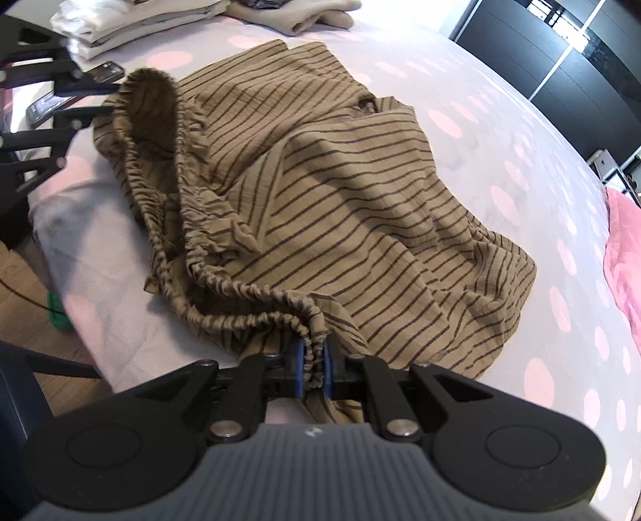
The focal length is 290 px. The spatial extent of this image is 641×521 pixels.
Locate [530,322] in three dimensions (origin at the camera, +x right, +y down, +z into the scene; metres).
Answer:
(0.249, 0.059, 0.280)

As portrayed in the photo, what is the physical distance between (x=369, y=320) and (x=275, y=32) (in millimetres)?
547

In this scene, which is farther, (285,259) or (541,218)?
(541,218)

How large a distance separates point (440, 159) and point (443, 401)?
37.8 cm

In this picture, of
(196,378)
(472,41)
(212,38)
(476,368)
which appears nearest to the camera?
(196,378)

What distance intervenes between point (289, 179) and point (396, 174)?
10.3 cm

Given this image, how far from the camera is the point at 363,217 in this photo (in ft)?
0.776

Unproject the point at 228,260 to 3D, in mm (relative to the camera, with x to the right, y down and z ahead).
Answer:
(-57, -7, 192)

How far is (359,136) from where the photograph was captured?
24.3 cm

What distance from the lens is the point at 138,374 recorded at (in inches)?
6.72

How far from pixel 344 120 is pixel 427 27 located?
134.8 centimetres

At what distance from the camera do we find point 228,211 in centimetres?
18.4

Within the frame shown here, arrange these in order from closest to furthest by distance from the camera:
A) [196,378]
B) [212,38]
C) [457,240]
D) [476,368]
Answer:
[196,378] < [476,368] < [457,240] < [212,38]

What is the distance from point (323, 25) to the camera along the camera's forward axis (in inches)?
20.91

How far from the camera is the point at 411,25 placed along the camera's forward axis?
89.7 cm

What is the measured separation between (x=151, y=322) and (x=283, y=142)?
157 mm

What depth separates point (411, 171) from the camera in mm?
264

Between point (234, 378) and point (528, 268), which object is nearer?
point (234, 378)

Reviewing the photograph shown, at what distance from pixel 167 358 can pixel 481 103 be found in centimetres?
81.7

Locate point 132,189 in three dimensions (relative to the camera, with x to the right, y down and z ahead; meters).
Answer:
(-0.108, -0.049, 0.151)

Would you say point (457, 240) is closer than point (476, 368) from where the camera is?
No

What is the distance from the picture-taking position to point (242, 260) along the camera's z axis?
19.7cm

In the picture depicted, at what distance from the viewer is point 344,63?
1.405 ft
